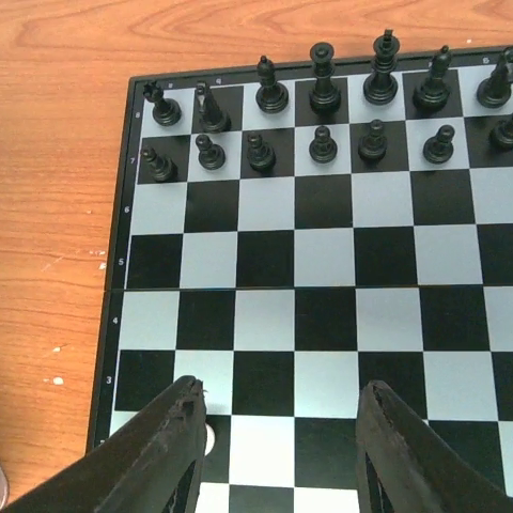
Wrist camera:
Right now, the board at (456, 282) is 14.5 centimeters from the gripper tips.
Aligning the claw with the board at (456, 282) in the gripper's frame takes 8.6 centimeters right and 3.7 centimeters down.
